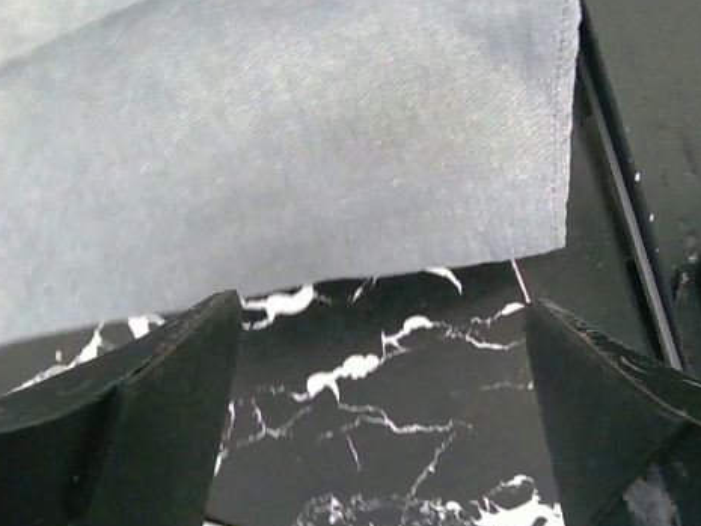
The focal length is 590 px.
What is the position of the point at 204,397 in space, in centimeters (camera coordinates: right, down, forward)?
(-2.9, 2.7, 12.3)

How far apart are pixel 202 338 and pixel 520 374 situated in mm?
126

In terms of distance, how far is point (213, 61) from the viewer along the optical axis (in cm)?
17.5

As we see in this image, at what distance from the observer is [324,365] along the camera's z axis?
212mm

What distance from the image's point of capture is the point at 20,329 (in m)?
0.21

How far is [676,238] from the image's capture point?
179 millimetres

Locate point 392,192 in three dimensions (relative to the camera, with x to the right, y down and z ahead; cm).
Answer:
(1.3, -2.2, 18.4)

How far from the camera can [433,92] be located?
0.17 m

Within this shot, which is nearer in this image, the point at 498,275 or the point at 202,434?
the point at 202,434

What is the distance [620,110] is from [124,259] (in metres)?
0.17

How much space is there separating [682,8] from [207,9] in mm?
135

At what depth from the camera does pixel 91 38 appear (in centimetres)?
17.6

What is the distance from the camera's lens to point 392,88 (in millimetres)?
172

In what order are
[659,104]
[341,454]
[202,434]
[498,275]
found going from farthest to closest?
[341,454], [498,275], [659,104], [202,434]

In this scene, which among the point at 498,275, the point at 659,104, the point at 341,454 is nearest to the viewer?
the point at 659,104

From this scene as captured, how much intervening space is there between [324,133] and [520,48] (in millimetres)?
63

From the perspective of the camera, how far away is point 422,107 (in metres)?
0.17

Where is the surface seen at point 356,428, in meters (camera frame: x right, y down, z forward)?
(0.003, 0.061, 0.220)

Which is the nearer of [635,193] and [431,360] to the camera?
[635,193]

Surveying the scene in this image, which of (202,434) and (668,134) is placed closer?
(202,434)

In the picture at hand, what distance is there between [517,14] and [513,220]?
0.202ft

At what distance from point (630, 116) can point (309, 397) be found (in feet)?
0.47

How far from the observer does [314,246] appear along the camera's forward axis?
7.60 inches
